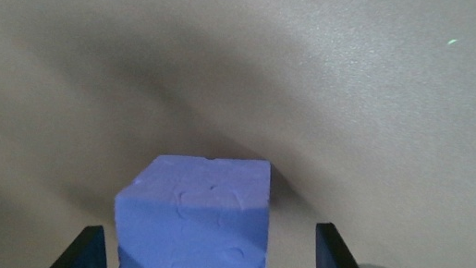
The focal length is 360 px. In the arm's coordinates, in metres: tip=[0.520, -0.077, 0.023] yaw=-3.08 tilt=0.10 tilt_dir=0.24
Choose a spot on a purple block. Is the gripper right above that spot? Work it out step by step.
Purple block: at (195, 237)
Going straight down, the gripper lands at: (211, 228)
Error right in the picture ≈ -0.001 m
Error up in the picture ≈ 0.014 m, ignoring height (the point only appears below the landing spot because of the viewpoint)
Picture right, in the arm's axes = (cos(yaw), sin(yaw)) = (cos(-3.08), sin(-3.08)) = (-0.998, -0.062)
Picture up, in the arm's axes = (-sin(yaw), cos(yaw)) = (0.062, -0.998)
Move = error right * picture right + error up * picture up = -0.001 * (-0.998, -0.062) + 0.014 * (0.062, -0.998) = (0.002, -0.014) m
New position = tip + move = (0.520, -0.077) + (0.002, -0.014) = (0.522, -0.091) m
Length of the move = sqrt(0.002^2 + (-0.014)^2) = 0.014 m
Lined up (within 0.02 m)? 0.014 < 0.02, so yes
